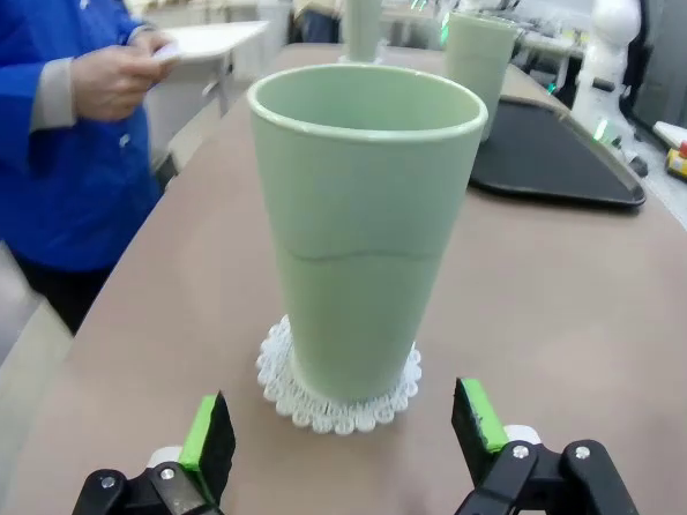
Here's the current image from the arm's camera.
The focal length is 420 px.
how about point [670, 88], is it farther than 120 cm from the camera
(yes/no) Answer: Yes
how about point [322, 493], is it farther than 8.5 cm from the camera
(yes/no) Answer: Yes
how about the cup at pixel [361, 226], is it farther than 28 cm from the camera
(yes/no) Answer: No
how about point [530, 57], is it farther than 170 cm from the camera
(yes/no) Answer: Yes
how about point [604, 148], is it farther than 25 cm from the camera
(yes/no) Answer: Yes
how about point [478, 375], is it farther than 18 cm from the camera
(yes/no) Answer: Yes
